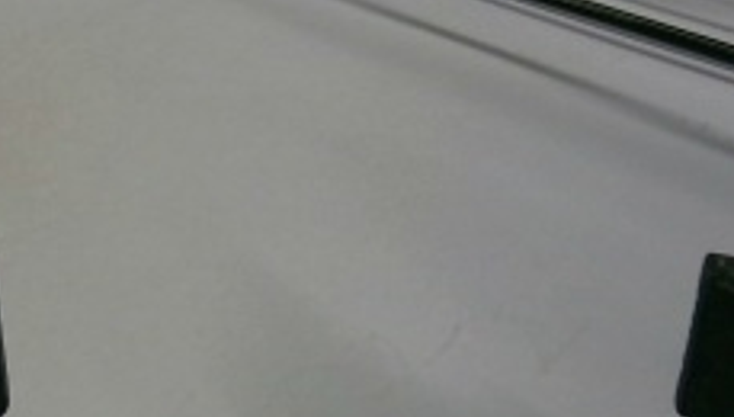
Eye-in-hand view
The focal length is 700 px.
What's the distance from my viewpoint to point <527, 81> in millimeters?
195 mm
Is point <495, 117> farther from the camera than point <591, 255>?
yes
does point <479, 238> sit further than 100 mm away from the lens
yes
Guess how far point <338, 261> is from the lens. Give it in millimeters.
164 mm
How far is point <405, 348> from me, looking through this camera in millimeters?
148 mm
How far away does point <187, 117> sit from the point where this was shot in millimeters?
203 mm
